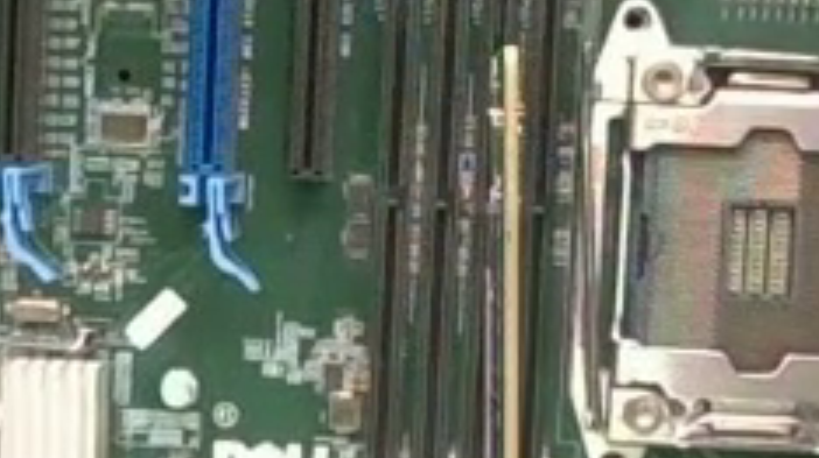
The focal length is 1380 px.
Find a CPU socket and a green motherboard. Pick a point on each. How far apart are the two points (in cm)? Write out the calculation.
CPU socket: pixel (754, 298), depth ≈ 29.2 cm
Green motherboard: pixel (295, 456), depth ≈ 29.4 cm
Offset across the image ≈ 10.3 cm
Depth offset = 29.4 - 29.2 = 0.2 cm
Distance = √(offset across the image² + depth offset²) = √(10.3² + 0.2²) = 10.3 cm
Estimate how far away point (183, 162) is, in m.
0.29
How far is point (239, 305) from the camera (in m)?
0.29
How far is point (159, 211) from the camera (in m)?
0.29
